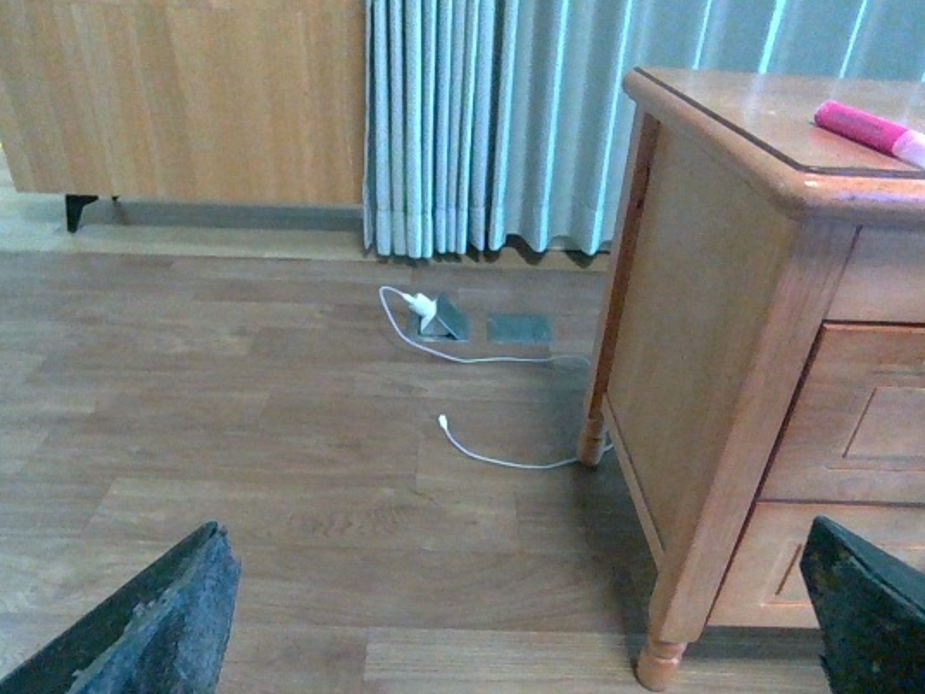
lateral correction for the drawer near (905, 275) ... 27.3 centimetres to the right
fingertips to the pink marker near (889, 137) along approach axis ... 36.1 centimetres
planar TCP move to the pink marker near (889, 137) ... 26.1 centimetres to the right, then 0.8 centimetres up
the drawer near (905, 275) depth along approach from the fingertips ... 32.4 centimetres
